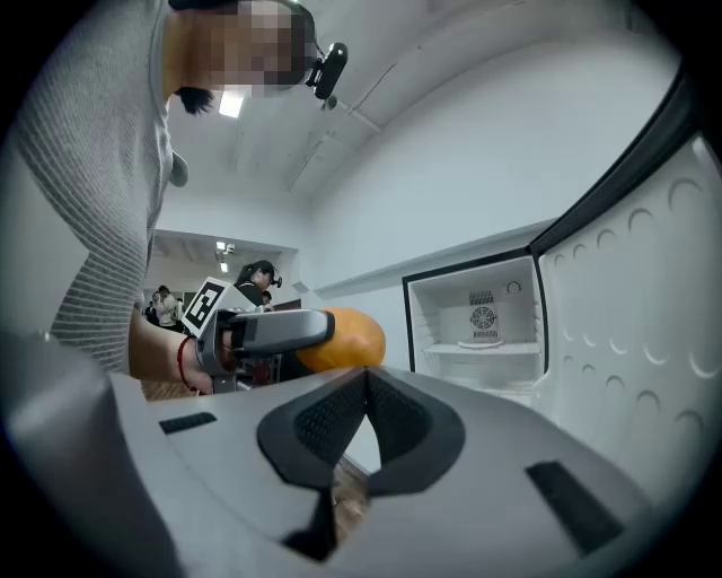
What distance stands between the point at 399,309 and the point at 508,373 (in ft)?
3.398

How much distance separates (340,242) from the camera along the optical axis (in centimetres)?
212.0

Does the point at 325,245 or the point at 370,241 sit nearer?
the point at 370,241

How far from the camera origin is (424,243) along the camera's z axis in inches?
48.77

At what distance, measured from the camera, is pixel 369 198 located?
1746 mm

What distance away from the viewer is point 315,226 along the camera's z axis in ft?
8.852

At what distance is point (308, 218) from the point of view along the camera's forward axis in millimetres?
2887

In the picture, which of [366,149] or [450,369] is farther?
[366,149]

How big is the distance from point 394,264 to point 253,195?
8.280 feet

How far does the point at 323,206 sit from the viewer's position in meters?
2.580

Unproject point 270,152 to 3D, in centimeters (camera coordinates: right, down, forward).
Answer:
(-141.7, -201.2, 201.2)

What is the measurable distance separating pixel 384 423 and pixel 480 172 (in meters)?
1.371

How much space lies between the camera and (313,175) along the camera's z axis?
2.465m

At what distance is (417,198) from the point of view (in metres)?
1.279

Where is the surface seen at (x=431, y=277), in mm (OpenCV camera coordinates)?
(212, -24, 507)

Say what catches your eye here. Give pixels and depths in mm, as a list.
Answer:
- orange (344, 340): 125 mm

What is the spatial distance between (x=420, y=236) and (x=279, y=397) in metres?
1.372

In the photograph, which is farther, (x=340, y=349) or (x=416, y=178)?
(x=416, y=178)
